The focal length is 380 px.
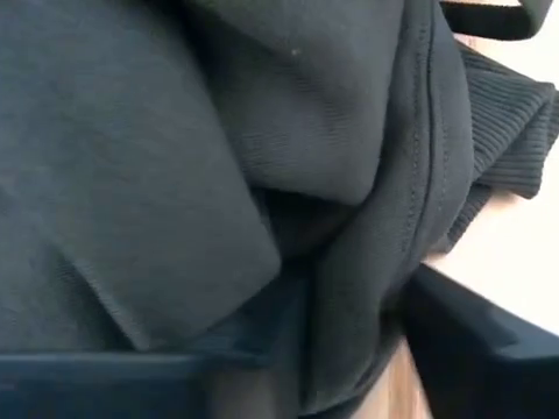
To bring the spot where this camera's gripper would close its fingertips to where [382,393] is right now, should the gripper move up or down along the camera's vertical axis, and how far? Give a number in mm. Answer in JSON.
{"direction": "down", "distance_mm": 36}

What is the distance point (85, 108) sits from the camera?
7.2 centimetres

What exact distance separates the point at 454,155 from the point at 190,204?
0.07m

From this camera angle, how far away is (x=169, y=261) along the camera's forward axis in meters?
0.08

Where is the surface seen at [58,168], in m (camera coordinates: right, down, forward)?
(-0.041, -0.008, 0.075)

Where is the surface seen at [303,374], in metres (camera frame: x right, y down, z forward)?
(0.006, 0.039, 0.088)

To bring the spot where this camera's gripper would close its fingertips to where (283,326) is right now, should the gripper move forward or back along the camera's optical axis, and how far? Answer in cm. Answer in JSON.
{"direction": "back", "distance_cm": 3.5}

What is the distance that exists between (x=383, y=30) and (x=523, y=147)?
3.02 inches

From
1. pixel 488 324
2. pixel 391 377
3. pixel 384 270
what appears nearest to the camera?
pixel 488 324

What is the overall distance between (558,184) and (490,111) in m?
0.04

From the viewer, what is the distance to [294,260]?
0.319 ft

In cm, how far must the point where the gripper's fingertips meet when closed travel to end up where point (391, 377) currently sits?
3.5

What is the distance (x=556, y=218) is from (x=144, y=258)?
13.5cm

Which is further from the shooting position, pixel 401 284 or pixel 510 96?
pixel 510 96

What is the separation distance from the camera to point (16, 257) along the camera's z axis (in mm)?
99

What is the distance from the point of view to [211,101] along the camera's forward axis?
0.262ft

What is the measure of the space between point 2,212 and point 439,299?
0.10 m

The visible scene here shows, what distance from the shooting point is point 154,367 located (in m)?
0.04

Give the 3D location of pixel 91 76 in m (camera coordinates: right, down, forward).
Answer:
(-0.033, -0.024, 0.071)

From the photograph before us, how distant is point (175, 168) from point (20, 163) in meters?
0.03

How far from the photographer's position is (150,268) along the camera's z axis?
8.1 centimetres

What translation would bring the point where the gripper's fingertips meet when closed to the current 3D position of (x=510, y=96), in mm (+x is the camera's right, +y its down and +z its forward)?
(55, -58, 10)

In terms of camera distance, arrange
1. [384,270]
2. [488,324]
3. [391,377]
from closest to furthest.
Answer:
1. [488,324]
2. [384,270]
3. [391,377]

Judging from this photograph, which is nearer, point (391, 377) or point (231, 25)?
point (231, 25)

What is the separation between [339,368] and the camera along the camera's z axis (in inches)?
3.53

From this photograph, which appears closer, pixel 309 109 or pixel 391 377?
pixel 309 109

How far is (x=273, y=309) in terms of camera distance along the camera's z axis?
2.92 inches
